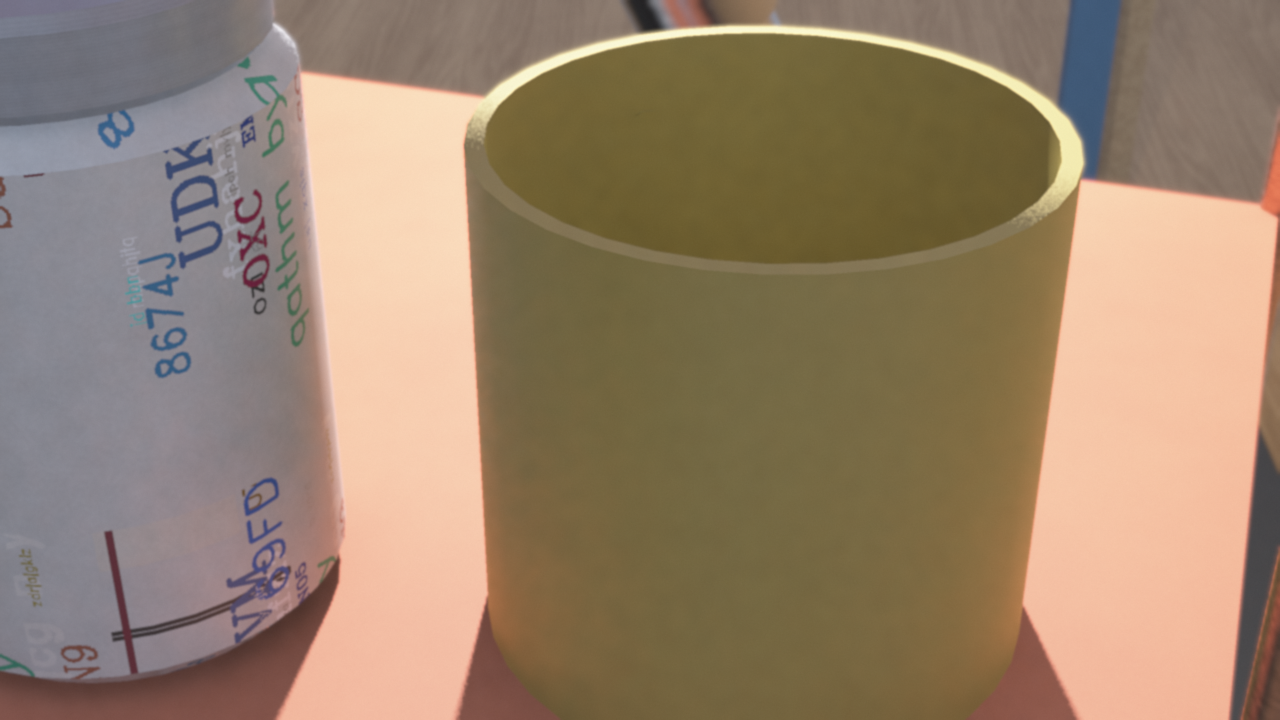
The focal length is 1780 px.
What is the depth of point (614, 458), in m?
0.248
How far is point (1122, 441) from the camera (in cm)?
35.0
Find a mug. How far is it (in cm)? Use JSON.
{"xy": [759, 402], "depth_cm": 23.6}
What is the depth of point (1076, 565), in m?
0.315
